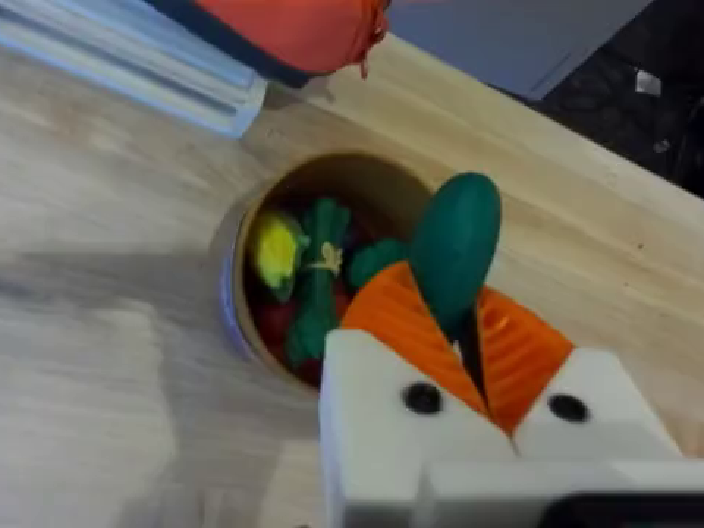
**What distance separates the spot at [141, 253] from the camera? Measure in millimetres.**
Approx. 333 millimetres.

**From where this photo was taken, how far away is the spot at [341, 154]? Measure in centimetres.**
Approx. 29.7 centimetres.

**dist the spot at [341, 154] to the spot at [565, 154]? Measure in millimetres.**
Approx. 303 millimetres.

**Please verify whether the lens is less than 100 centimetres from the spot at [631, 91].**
No.

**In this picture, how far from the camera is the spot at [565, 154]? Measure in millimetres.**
Approx. 517 millimetres.

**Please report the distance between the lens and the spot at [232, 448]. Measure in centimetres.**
Approx. 34.1 centimetres.

